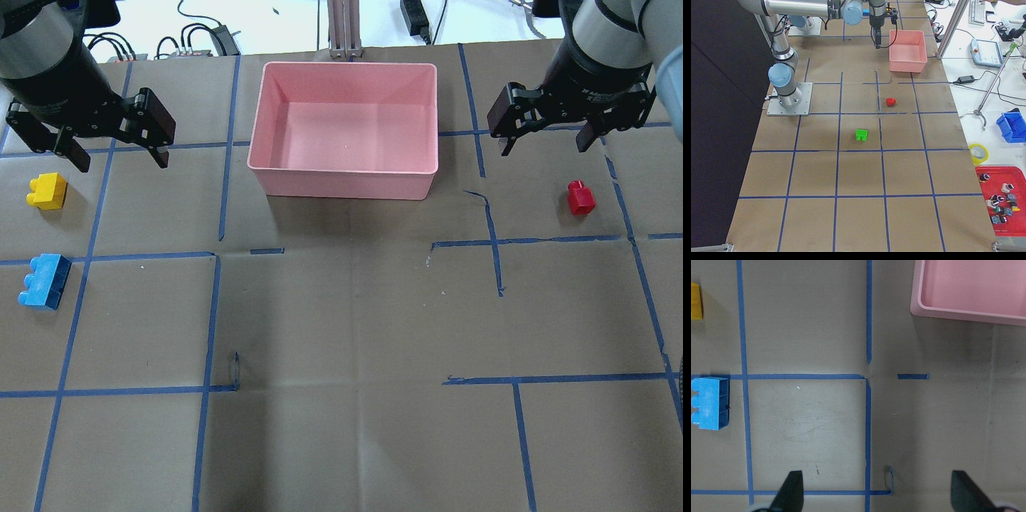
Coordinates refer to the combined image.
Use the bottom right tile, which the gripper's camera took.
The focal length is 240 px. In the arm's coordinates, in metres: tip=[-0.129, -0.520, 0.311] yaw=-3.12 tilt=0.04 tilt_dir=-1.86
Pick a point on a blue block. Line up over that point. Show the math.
Blue block: at (710, 403)
Spot straight below the gripper: (865, 404)
Offset right in the image: about -0.286 m
Offset up in the image: about 0.011 m
Image right, in the arm's axes = (cos(yaw), sin(yaw)) = (cos(-3.12), sin(-3.12)) = (-1.000, -0.022)
Image up, in the arm's axes = (-sin(yaw), cos(yaw)) = (0.022, -1.000)
Move = offset right * image right + offset up * image up = -0.286 * (-1.000, -0.022) + 0.011 * (0.022, -1.000) = (0.286, -0.005) m
Goal = tip + move = (-0.129, -0.520) + (0.286, -0.005) = (0.157, -0.525) m
Distance to move = sqrt(0.286^2 + (-0.005)^2) = 0.286 m
Already lined up (within 0.02 m)? 0.286 >= 0.02, so no
